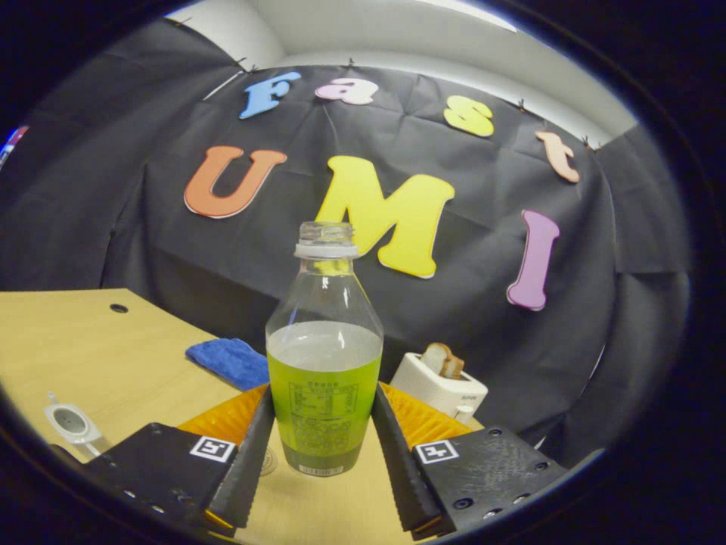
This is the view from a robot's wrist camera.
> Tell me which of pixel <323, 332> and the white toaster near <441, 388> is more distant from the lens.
white toaster near <441, 388>
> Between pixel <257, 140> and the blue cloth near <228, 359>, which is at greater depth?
pixel <257, 140>
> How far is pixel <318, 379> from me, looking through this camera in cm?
9.6
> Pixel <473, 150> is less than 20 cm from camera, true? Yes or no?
no
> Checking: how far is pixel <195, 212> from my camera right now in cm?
58.6
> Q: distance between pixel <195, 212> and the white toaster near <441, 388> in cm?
79.3
